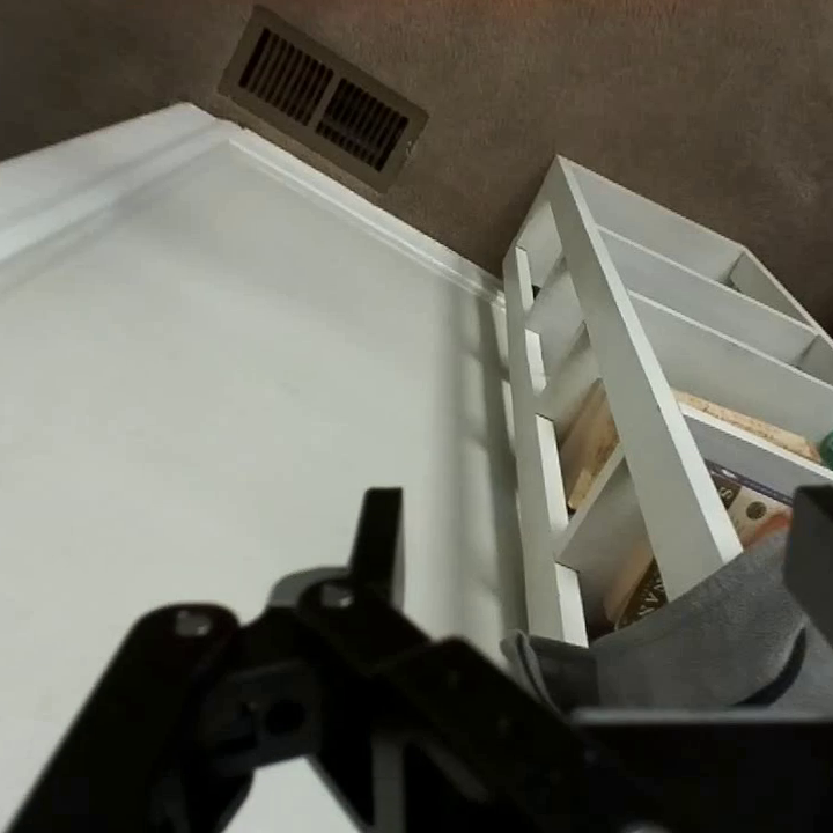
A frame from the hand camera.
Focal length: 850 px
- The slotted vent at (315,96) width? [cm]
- Around 13.3cm across.
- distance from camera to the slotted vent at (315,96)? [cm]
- Around 125.6cm.
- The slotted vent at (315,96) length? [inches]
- It comes to about 11.3in.
